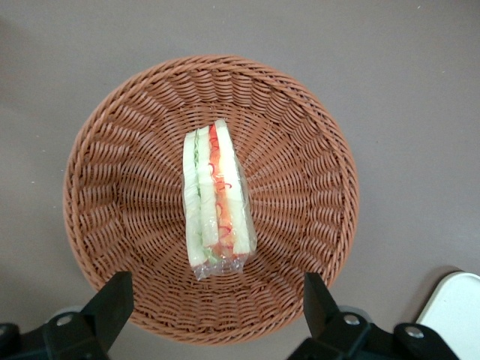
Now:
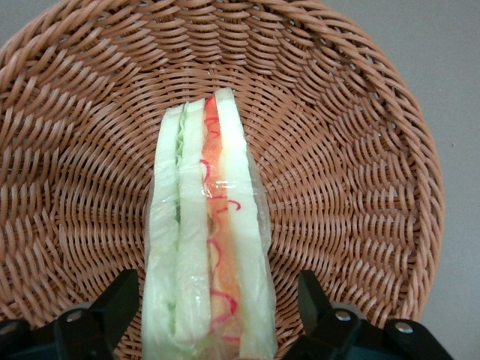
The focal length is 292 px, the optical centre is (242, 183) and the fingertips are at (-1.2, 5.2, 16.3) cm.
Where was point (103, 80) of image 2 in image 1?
[146, 119]
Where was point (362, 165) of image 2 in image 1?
[312, 159]
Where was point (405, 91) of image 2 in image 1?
[328, 115]
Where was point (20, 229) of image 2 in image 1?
[102, 213]
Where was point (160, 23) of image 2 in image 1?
[179, 85]
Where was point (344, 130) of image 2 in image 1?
[298, 138]
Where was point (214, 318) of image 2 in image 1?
[220, 236]
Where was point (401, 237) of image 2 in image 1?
[336, 203]
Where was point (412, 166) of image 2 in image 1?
[336, 159]
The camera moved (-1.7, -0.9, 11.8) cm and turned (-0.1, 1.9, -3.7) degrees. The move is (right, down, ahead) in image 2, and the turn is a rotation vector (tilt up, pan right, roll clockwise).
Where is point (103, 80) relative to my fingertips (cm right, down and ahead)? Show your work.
Match in image 1: (146, 119)
Lens distortion: small
Without the rotation = (146, 119) rotated by (0.1, -1.9, 3.7) degrees = (140, 111)
Disparity in x = 140 - 103 = 37 px
Pixels from centre = 140 - 242 = -102 px
Depth = (focal length * move right - pixels from centre * move ahead) / disparity = (292 * (-1.7) - (-102) * 11.8) / 37 = (-496.4 - (-1203.6)) / 37 = 707.2 / 37 = 19.1 cm
Right of the camera = (x - centre x) * depth / focal length = (103 - 242) * 19.1 / 292 = -9.1 cm
Down from the camera = (y - centre y) * depth / focal length = (80 - 183) * 19.1 / 292 = -6.7 cm
From the fingertips = (right, down, depth) - fingertips = (-9.1, -6.7, 19.1) - (-1.2, 5.2, 16.3) = (-7.9, -11.9, 2.8) cm
Between the fingers? no
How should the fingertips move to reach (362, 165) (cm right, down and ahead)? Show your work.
Match in image 1: (312, 159)
Lens distortion: small
Without the rotation = (312, 159) rotated by (0.1, -1.9, 3.7) degrees = (303, 163)
Disparity in x = 303 - 362 = -59 px
Pixels from centre = 303 - 242 = 61 px
Depth = (focal length * move right - pixels from centre * move ahead) / disparity = (292 * (-1.7) - 61 * 11.8) / (-59) = (-496.4 - 719.8) / (-59) = -1216.2 / (-59) = 20.6 cm
Right of the camera = (x - centre x) * depth / focal length = (362 - 242) * 20.6 / 292 = 8.5 cm
Down from the camera = (y - centre y) * depth / focal length = (165 - 183) * 20.6 / 292 = -1.3 cm
From the fingertips = (right, down, depth) - fingertips = (8.5, -1.3, 20.6) - (-1.2, 5.2, 16.3) = (9.7, -6.5, 4.3) cm
Between the fingers? no
